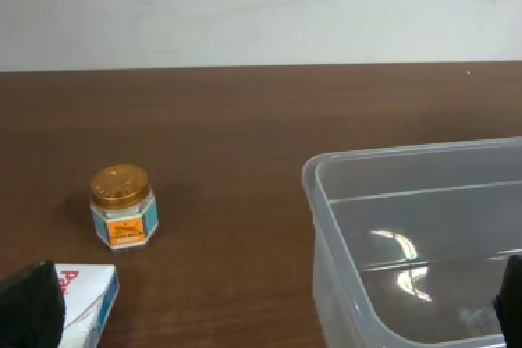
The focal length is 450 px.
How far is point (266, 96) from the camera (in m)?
0.55
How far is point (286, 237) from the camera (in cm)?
34.3
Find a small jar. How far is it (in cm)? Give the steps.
Location: (124, 206)
Endpoints: (116, 166), (130, 247)
Apparent size = √((130 − 116)² + (247 − 166)²) = 82 px
Physical size ≈ 5.8 cm
Distance from the camera = focal length × physical size ÷ apparent size = 450 × 5.8 ÷ 82 = 31.8 cm
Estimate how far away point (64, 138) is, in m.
0.45
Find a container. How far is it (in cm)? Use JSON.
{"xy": [428, 210], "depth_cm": 29.6}
